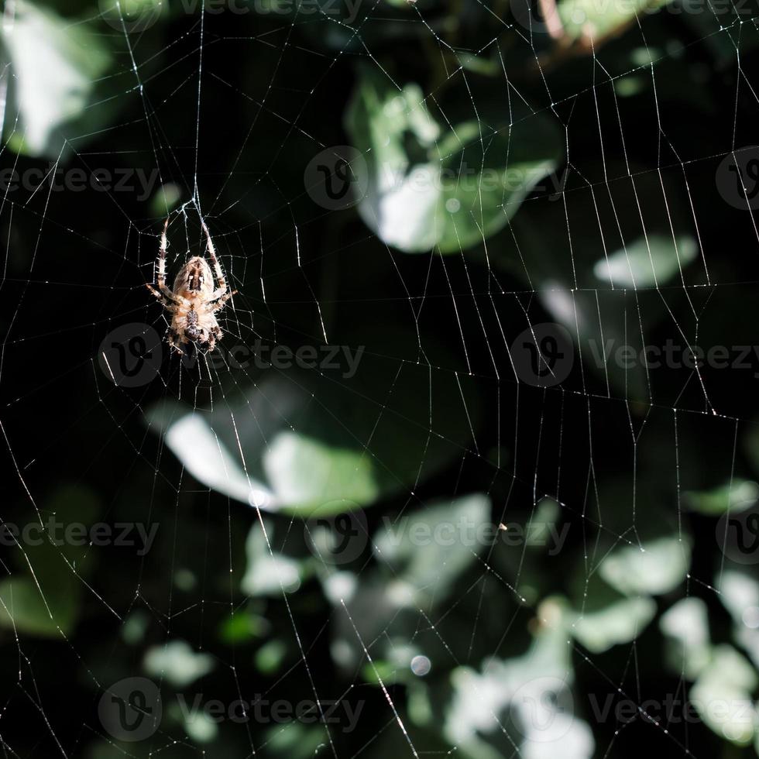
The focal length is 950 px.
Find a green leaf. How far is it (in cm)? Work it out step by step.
Position in the image: (324, 433)
Edges: (176, 453), (474, 410)
Span in pixels = √((474 - 176)² + (453 - 410)²) = 301 px
Actual span ≈ 6.5 cm
Distance from the camera = focal length · actual span / span in pixels = 950 · 6.5 / 301 = 20.5 cm
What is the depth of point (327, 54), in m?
0.21
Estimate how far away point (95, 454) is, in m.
0.22
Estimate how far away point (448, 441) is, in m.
0.20
